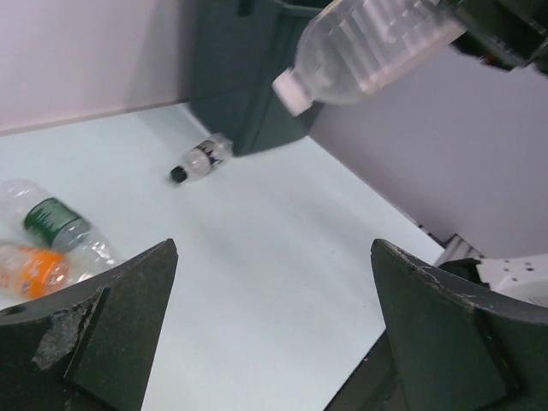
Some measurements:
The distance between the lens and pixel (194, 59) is 73.7 centimeters.
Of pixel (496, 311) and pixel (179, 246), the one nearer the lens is pixel (496, 311).
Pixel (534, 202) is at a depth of 70.1 centimeters.
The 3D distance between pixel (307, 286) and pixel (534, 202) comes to 52.5 centimeters.
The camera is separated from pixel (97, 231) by 48.3 centimeters.
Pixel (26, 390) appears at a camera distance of 6.7 centimeters.
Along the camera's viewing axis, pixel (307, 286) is 59.4 centimeters out.
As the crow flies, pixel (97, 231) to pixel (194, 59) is 45.1 centimeters.
